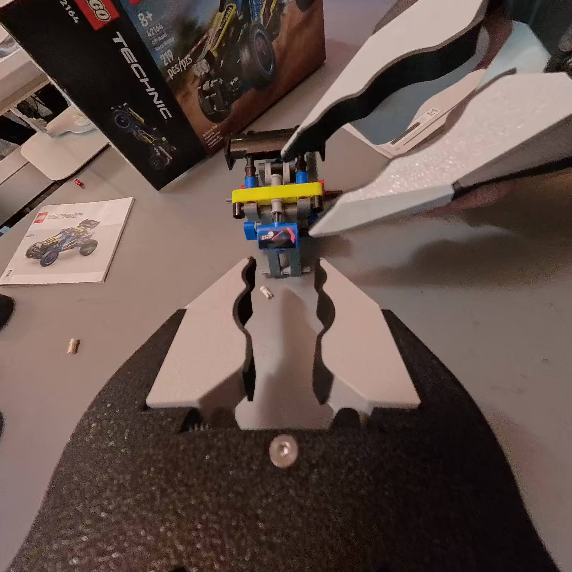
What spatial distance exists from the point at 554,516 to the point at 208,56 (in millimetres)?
377

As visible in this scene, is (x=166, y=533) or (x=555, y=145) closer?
(x=166, y=533)

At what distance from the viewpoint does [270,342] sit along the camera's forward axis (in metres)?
0.173

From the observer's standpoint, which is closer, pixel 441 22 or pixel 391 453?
pixel 391 453

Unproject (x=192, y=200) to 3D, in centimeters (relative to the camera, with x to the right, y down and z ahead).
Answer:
(-9.8, -8.8, 24.9)

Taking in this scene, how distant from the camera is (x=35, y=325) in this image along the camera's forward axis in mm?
226

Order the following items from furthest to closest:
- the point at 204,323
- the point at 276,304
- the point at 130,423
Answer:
the point at 276,304
the point at 204,323
the point at 130,423

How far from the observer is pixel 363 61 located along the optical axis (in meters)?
0.109

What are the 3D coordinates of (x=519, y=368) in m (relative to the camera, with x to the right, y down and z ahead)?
(0.132, 0.047, 0.136)

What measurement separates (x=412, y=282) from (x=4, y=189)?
532 mm

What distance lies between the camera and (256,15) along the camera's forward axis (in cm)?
21.6

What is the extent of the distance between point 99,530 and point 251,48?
0.328 meters

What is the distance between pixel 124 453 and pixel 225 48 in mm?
299

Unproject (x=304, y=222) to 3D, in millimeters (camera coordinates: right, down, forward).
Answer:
(12, -41, 156)

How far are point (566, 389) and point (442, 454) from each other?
13.8cm

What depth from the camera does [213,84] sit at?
226mm

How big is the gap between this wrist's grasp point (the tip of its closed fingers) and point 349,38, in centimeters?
34.9

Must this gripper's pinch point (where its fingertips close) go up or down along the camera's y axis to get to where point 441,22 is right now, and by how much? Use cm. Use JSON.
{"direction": "up", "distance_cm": 9.0}

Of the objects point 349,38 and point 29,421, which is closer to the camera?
point 29,421

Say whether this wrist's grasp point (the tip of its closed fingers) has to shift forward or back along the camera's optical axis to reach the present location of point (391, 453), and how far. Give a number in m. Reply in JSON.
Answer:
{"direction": "back", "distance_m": 0.103}

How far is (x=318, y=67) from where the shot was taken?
295 millimetres

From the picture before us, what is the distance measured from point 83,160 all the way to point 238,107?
9.02 inches

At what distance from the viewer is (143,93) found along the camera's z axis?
0.653 ft

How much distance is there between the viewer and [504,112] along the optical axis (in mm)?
84

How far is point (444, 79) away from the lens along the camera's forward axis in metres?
0.118

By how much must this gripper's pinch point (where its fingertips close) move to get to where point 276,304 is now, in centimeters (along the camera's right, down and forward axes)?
(-0.7, 2.8, 3.1)

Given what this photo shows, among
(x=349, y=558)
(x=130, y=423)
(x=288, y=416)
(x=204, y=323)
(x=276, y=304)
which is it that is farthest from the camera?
(x=276, y=304)
